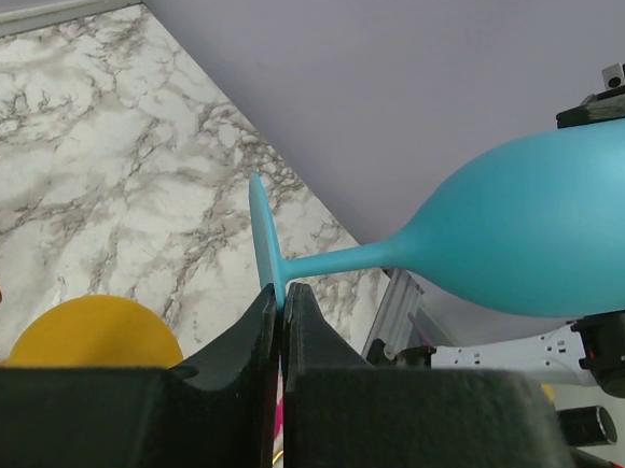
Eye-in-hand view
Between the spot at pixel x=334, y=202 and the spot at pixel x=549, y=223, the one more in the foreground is the spot at pixel x=549, y=223.
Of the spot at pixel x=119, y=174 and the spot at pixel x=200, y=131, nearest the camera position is the spot at pixel x=119, y=174.
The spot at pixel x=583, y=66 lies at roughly 58.4 cm from the camera.
